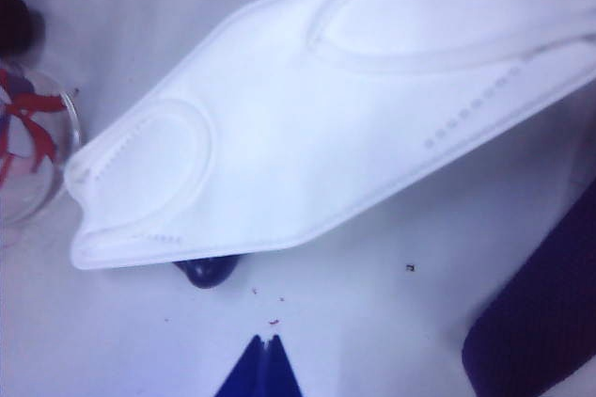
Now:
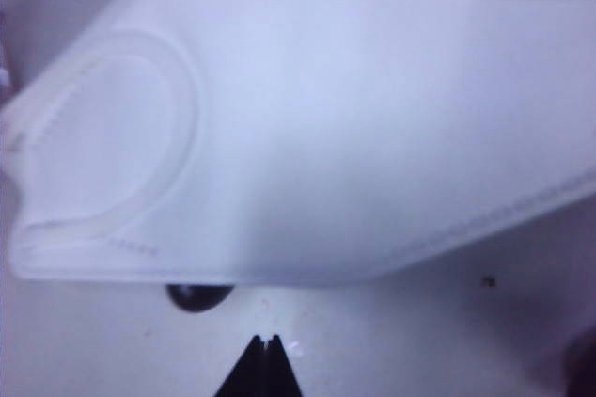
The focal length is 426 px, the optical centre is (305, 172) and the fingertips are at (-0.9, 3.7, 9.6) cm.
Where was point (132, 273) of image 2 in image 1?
[163, 256]
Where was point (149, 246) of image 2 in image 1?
[176, 235]
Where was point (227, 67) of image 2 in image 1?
[232, 119]
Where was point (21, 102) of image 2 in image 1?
[89, 148]
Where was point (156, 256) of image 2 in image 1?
[181, 241]
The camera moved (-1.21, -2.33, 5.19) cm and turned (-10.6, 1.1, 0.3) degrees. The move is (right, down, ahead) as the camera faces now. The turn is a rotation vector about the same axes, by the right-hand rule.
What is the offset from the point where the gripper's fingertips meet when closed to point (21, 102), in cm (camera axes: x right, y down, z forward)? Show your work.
Match in image 1: (89, 148)
Lens distortion: small
With the camera's turn undone = (89, 148) rotated by (10.6, -1.1, -0.3) degrees = (72, 68)
Parallax in x = 72 - 21 = 51 px
Pixels from centre = 72 - 305 = -233 px
Depth = (focal length * move right - pixels from centre * move ahead) / parallax = (426 * (-1.21) - (-233) * 5.19) / 51 = (-515.46 - (-1209.27)) / 51 = 693.81 / 51 = 13.6 cm
Right of the camera = (x - centre x) * depth / focal length = (21 - 305) * 13.6 / 426 = -9.1 cm
Down from the camera = (y - centre y) * depth / focal length = (102 - 172) * 13.6 / 426 = -2.2 cm
From the fingertips = (right, down, depth) - fingertips = (-9.1, -2.2, 13.6) - (-0.9, 3.7, 9.6) = (-8.2, -5.9, 4.0) cm
If I closed now, would that point be between the fingertips? no
